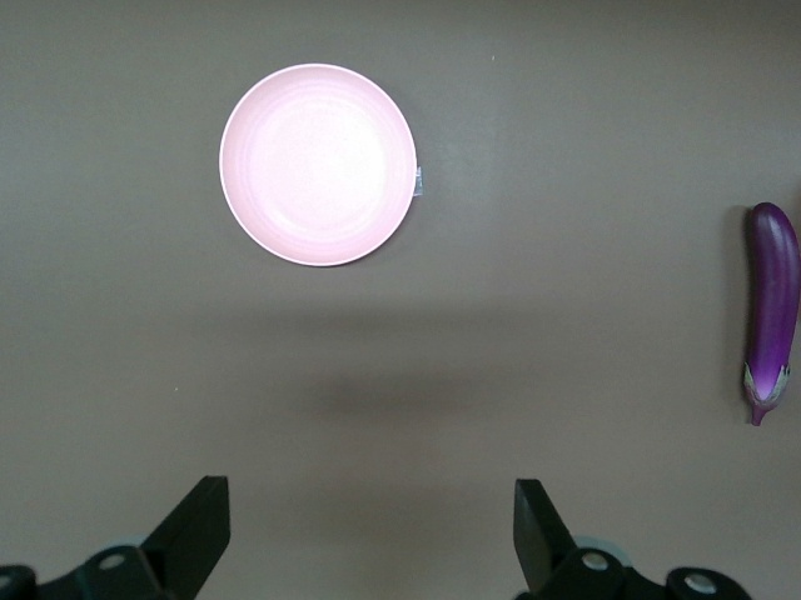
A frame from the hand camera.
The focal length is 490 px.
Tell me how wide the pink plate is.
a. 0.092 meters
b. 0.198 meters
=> b.
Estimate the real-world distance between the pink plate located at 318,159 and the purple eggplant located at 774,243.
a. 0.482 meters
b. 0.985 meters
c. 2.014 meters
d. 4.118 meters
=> a.
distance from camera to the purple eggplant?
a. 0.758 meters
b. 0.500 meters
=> b.
